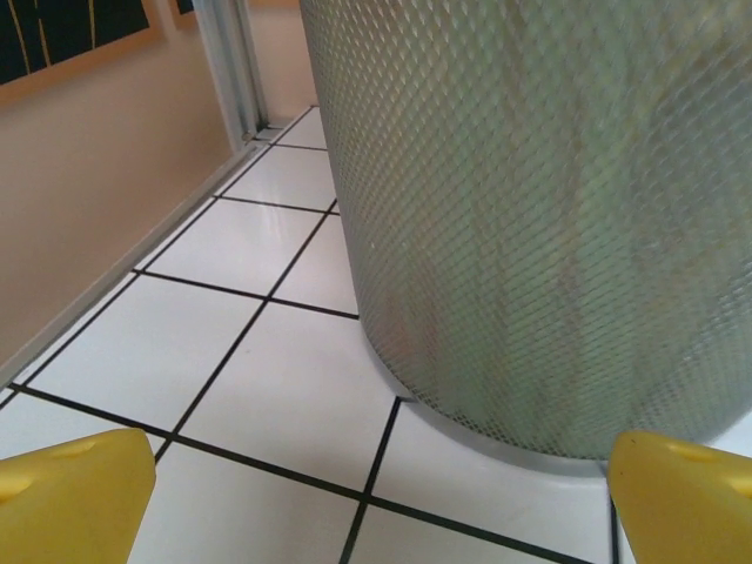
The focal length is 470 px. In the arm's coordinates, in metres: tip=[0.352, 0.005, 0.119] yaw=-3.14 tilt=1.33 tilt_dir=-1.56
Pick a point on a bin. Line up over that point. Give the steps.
Bin: at (529, 212)
Where the gripper would land: below the picture
Error right in the picture ≈ 0.040 m
Error up in the picture ≈ 0.057 m
Picture right, in the arm's axes = (cos(yaw), sin(yaw)) = (cos(-3.14), sin(-3.14)) = (-1.000, -0.002)
Picture up, in the arm's axes = (-sin(yaw), cos(yaw)) = (0.002, -1.000)
Move = error right · picture right + error up · picture up = 0.040 · (-1.000, -0.002) + 0.057 · (0.002, -1.000) = (-0.040, -0.057) m
Target = tip + move = (0.352, 0.005) + (-0.040, -0.057) = (0.312, -0.052) m
Distance to move = √((-0.040)² + (-0.057)²) = 0.070 m
Lined up before moving (within 0.02 m)? 0.070 ≥ 0.02, so no
